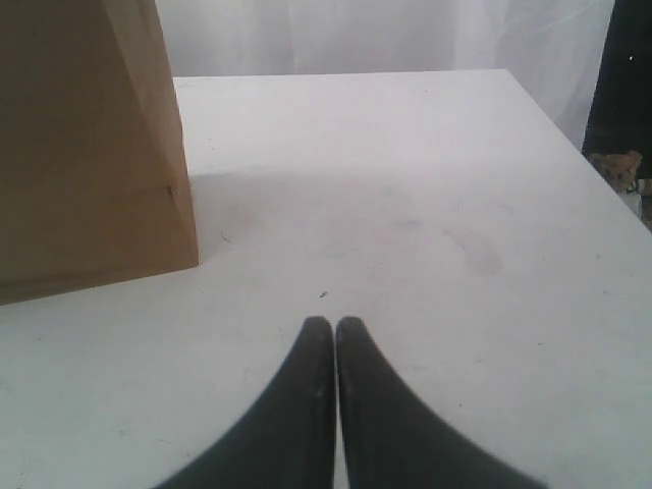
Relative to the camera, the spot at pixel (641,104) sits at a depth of 118.7 cm.
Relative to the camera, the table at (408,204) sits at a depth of 44.0 cm.
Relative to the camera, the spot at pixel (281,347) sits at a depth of 31.7 cm.
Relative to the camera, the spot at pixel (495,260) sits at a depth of 37.8 cm.
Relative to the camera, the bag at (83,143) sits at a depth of 28.9 cm.
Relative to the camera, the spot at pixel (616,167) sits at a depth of 129.1 cm.
